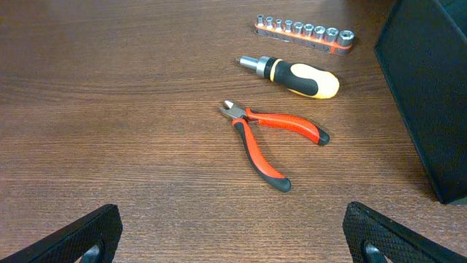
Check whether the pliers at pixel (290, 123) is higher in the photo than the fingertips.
Yes.
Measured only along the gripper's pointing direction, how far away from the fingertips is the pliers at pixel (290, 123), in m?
Approx. 0.132m.
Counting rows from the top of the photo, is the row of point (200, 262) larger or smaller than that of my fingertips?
The row number is larger for point (200, 262).
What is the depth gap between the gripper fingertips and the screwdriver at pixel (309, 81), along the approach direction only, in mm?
That'd be 154mm.
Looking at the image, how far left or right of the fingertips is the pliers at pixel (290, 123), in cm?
Should be 5.3cm to the right.
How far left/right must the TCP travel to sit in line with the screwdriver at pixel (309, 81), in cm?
That's 7.2cm to the right.
